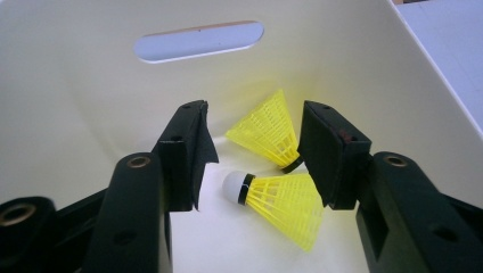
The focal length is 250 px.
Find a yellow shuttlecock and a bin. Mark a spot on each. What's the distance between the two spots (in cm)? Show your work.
Yellow shuttlecock: pixel (283, 197), depth ≈ 18.5 cm
Bin: pixel (91, 100), depth ≈ 15.8 cm
Gap in the image plane ≈ 14.5 cm
Depth gap = 18.5 − 15.8 = 2.7 cm
Total distance = √(gap in the image plane² + depth gap²) = √(14.5² + 2.7²) = 14.7 cm
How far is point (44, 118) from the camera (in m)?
0.138
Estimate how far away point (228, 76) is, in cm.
19.6
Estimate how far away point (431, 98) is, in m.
0.116
